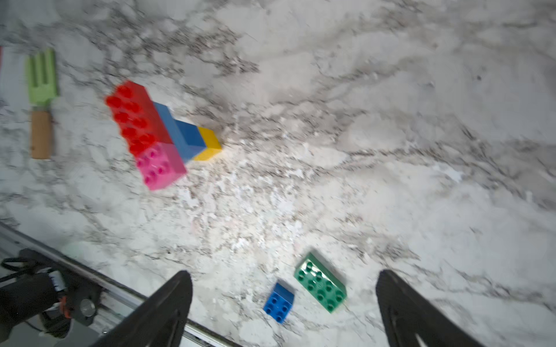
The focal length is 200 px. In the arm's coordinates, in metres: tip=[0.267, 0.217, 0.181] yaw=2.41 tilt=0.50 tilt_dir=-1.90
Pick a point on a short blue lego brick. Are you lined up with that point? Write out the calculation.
Short blue lego brick: at (279, 304)
Spot straight below the gripper: (306, 212)
Offset right in the image: about -0.034 m
Offset up in the image: about -0.114 m
Image right, in the arm's axes = (cos(yaw), sin(yaw)) = (cos(2.41), sin(2.41)) = (-0.744, 0.668)
Image up, in the arm's axes = (-sin(yaw), cos(yaw)) = (-0.668, -0.744)
Move = offset right * image right + offset up * image up = -0.034 * (-0.744, 0.668) + (-0.114) * (-0.668, -0.744) = (0.101, 0.062) m
New position = tip + move = (0.267, 0.217) + (0.101, 0.062) = (0.368, 0.279) m
Length of the move = sqrt(0.101^2 + 0.062^2) = 0.119 m
Lined up (within 0.02 m)? 0.119 >= 0.02, so no
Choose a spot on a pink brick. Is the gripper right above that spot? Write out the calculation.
Pink brick: at (159, 163)
Spot straight below the gripper: (306, 212)
Offset right in the image: about -0.125 m
Offset up in the image: about 0.057 m
Image right, in the arm's axes = (cos(yaw), sin(yaw)) = (cos(2.41), sin(2.41)) = (-0.744, 0.668)
Image up, in the arm's axes = (-sin(yaw), cos(yaw)) = (-0.668, -0.744)
Move = offset right * image right + offset up * image up = -0.125 * (-0.744, 0.668) + 0.057 * (-0.668, -0.744) = (0.055, -0.126) m
New position = tip + move = (0.267, 0.217) + (0.055, -0.126) = (0.322, 0.091) m
Length of the move = sqrt(0.055^2 + (-0.126)^2) = 0.137 m
Lined up (within 0.02 m)? 0.137 >= 0.02, so no
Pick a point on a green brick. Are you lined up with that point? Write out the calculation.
Green brick: at (313, 275)
Spot straight below the gripper: (306, 212)
Offset right in the image: about 0.010 m
Offset up in the image: about -0.071 m
Image right, in the arm's axes = (cos(yaw), sin(yaw)) = (cos(2.41), sin(2.41)) = (-0.744, 0.668)
Image up, in the arm's axes = (-sin(yaw), cos(yaw)) = (-0.668, -0.744)
Move = offset right * image right + offset up * image up = 0.010 * (-0.744, 0.668) + (-0.071) * (-0.668, -0.744) = (0.040, 0.060) m
New position = tip + move = (0.267, 0.217) + (0.040, 0.060) = (0.307, 0.277) m
Length of the move = sqrt(0.040^2 + 0.060^2) = 0.072 m
Lined up (within 0.02 m)? 0.072 >= 0.02, so no
